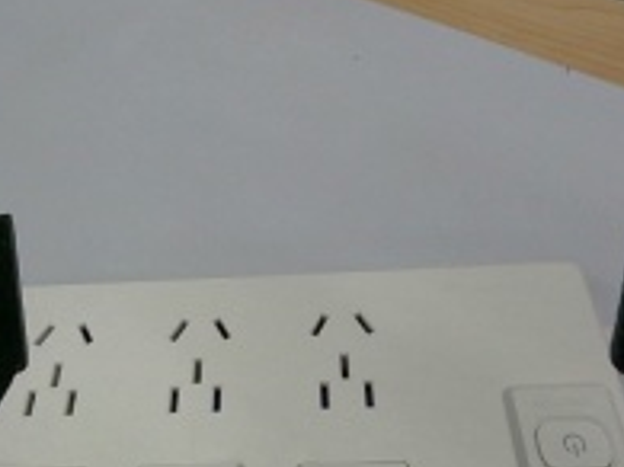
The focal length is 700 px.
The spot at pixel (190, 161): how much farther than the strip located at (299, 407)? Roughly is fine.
95 mm
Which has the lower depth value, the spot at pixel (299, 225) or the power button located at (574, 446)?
the power button located at (574, 446)
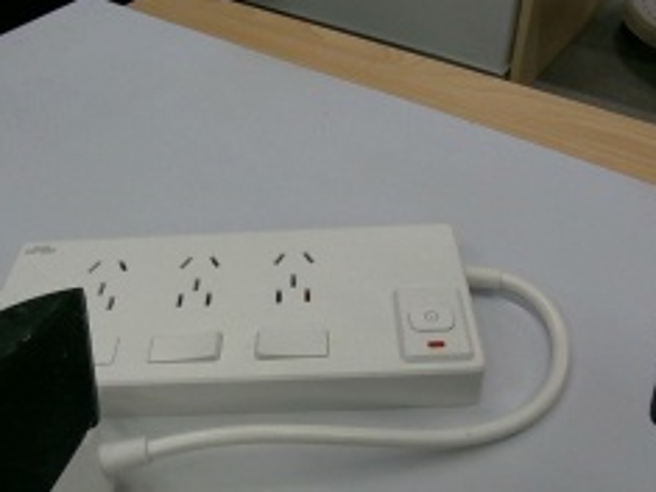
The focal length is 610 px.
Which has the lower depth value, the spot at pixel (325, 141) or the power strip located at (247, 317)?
the power strip located at (247, 317)
